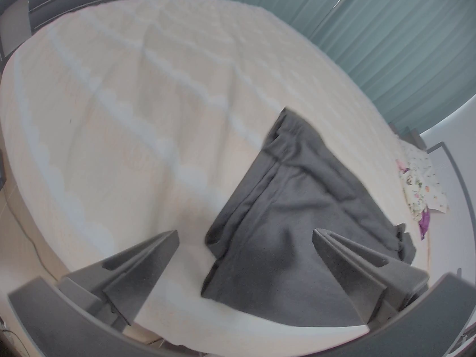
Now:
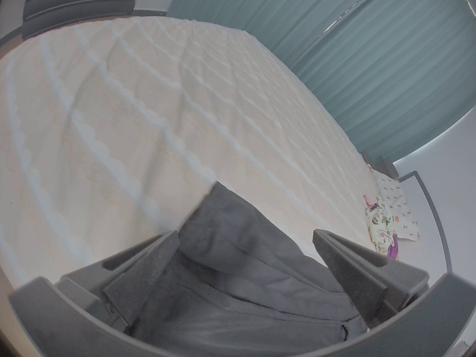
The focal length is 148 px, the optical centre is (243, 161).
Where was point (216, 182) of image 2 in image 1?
[283, 111]
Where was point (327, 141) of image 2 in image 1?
[357, 104]
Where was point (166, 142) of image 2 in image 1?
[236, 78]
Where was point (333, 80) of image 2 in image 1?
[354, 50]
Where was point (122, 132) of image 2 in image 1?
[196, 67]
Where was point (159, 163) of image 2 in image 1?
[235, 91]
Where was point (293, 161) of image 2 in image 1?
[334, 111]
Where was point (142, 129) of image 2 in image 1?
[213, 67]
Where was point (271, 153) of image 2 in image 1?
[316, 100]
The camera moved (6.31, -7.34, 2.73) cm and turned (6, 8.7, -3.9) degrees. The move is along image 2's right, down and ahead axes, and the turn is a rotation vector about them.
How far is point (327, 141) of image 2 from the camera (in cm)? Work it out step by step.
In image 1: (357, 104)
Lens distortion: too large to triangulate
Estimated depth ≈ 58.5 cm
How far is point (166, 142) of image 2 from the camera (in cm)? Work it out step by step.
In image 1: (236, 78)
Lens distortion: too large to triangulate
Estimated depth ≈ 17.0 cm
